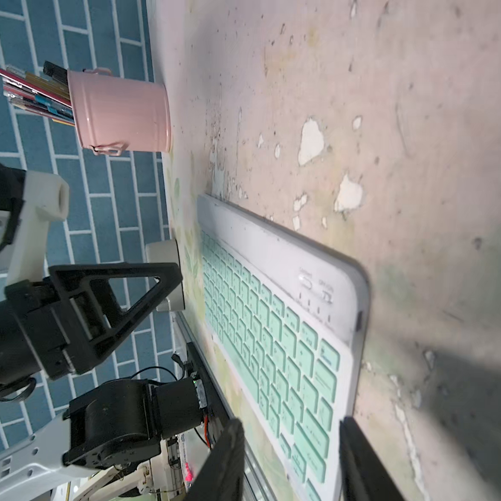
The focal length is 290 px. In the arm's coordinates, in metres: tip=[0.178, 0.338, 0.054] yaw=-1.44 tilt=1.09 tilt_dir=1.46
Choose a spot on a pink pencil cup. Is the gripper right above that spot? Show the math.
Pink pencil cup: pixel (119, 107)
Where the gripper would land: (379, 389)
Offset right in the picture ~ -0.394 m
Offset up in the picture ~ 0.166 m
Picture right, in the arm's axes = (cos(yaw), sin(yaw)) = (cos(-1.44), sin(-1.44)) = (0.130, -0.991)
Picture up, in the arm's axes = (-sin(yaw), cos(yaw)) = (0.991, 0.130)
Move = offset right * picture right + offset up * picture up = -0.394 * (0.130, -0.991) + 0.166 * (0.991, 0.130) = (0.113, 0.412) m
Target = tip + move = (0.178, 0.338) + (0.113, 0.412) = (0.291, 0.750) m
Distance to move = sqrt(0.113**2 + 0.412**2) = 0.427 m
Lined up (within 0.02 m)? 0.427 >= 0.02, so no
